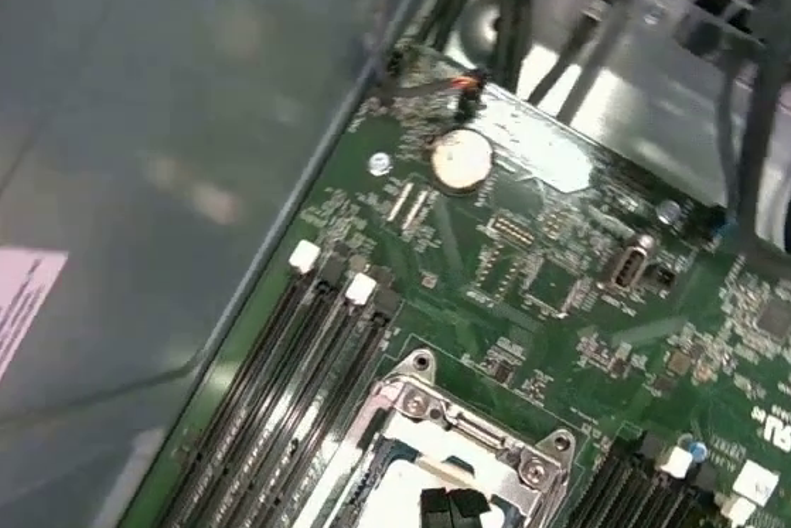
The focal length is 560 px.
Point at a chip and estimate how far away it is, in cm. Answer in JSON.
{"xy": [778, 317], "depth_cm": 19.3}
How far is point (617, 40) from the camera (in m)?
0.207
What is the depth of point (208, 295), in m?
0.165
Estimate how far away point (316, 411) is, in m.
0.192
